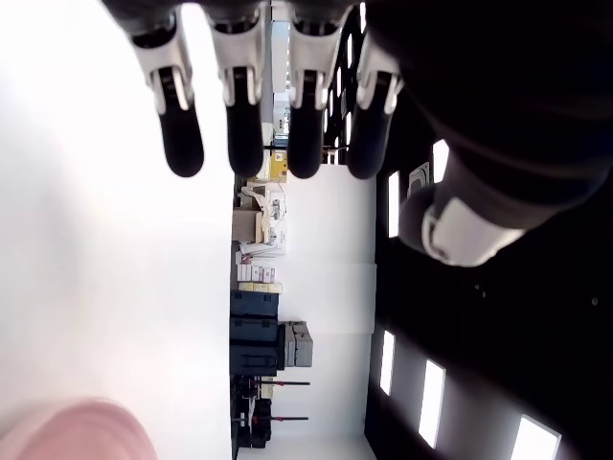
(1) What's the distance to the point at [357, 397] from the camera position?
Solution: 415.1 cm.
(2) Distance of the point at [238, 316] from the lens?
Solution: 340.8 cm.
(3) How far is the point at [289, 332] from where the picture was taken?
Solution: 359.6 cm.
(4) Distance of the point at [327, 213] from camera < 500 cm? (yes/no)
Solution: Yes.
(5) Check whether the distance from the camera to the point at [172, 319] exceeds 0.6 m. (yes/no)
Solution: No.
